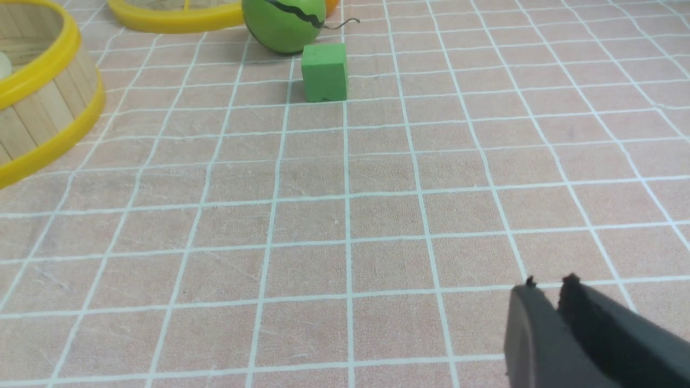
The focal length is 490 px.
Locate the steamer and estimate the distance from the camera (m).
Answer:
[43, 124], 0.360 m

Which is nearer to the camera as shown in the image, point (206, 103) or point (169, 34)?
point (206, 103)

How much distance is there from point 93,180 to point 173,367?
17.9 cm

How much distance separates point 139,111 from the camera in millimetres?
425

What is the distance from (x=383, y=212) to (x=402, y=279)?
0.056 meters

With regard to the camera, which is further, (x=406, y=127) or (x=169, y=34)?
(x=169, y=34)

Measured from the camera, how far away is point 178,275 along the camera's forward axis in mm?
294

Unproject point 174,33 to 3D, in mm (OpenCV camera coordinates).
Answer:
(-195, -184, 531)

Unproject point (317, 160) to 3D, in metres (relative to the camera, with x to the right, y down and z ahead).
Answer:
(-0.029, -0.032, 0.367)

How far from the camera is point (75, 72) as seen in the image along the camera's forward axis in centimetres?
38.5

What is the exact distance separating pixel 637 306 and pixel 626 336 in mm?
207

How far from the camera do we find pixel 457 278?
28.3 cm

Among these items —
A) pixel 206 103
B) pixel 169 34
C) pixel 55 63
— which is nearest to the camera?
pixel 55 63

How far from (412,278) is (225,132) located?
20.5 cm

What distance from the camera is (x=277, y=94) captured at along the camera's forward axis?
1.426 ft

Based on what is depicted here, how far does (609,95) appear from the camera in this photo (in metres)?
0.407

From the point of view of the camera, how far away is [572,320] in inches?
3.80

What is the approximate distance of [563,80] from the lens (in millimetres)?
428
